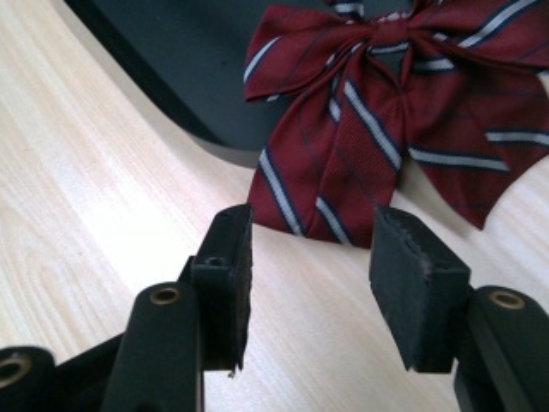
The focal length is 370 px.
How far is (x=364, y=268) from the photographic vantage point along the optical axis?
0.177 metres

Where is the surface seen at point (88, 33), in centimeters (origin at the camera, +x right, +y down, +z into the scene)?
(-12.4, -11.5, 24.7)

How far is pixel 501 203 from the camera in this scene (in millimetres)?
171

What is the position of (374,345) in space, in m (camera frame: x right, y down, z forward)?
(0.046, 0.063, 0.169)

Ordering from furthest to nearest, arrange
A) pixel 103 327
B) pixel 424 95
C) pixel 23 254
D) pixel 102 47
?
pixel 102 47
pixel 23 254
pixel 103 327
pixel 424 95

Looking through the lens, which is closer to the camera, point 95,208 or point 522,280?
point 522,280

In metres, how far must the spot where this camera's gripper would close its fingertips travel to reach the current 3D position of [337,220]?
0.058

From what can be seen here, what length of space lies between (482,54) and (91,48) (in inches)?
9.01

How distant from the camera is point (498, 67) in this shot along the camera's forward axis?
0.494 feet

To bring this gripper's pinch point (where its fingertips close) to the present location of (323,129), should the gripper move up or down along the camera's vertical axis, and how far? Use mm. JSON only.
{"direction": "up", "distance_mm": 40}

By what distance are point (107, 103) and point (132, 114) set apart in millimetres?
21

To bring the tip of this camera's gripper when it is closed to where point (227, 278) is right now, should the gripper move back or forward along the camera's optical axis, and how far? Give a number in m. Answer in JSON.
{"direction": "back", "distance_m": 0.042}

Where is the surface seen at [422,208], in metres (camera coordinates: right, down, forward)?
(0.071, 0.001, 0.178)

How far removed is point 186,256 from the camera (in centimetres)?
19.7

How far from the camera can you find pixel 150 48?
0.758 ft

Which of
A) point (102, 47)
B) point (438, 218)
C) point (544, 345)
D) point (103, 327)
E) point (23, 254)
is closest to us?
point (544, 345)

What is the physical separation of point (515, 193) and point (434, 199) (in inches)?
1.40

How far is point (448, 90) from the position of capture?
0.481 ft

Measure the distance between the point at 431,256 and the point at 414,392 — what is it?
119mm

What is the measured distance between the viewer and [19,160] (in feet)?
0.773

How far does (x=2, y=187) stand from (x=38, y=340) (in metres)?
0.099

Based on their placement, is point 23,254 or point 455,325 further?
point 23,254

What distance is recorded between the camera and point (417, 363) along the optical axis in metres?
0.075

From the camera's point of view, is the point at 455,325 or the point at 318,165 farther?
the point at 318,165

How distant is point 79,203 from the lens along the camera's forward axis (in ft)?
0.719

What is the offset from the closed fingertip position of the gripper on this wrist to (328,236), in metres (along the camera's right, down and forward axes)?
(0.015, 0.007, 0.057)

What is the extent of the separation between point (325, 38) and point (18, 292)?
0.710 feet
